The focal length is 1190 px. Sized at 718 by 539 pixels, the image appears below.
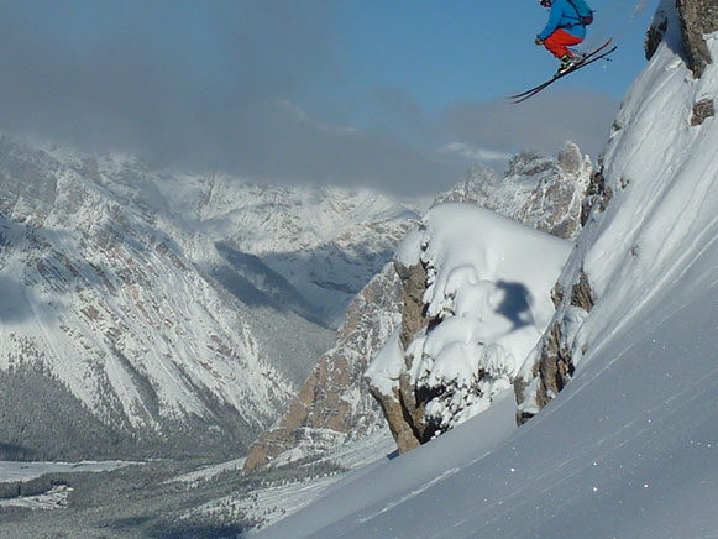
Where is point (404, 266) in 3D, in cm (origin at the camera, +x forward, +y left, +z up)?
(4576, -168, 19)

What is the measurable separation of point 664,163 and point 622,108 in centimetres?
470

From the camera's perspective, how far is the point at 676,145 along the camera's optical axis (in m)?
27.7

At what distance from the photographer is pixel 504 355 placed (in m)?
35.7

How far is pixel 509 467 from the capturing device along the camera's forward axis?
2022 cm

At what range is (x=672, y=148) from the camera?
2779cm

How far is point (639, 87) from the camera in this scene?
31518 millimetres

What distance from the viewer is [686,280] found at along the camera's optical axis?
22.8 meters

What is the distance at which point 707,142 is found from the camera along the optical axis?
26.2 metres

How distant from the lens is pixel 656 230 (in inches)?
1012

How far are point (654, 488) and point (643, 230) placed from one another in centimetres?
1188

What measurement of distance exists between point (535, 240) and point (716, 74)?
53.4ft

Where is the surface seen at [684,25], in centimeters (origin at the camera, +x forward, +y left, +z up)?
(2804, -751, 571)

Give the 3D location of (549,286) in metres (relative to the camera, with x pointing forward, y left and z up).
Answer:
(40.70, -6.27, -0.47)

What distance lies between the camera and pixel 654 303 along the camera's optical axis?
23.5m
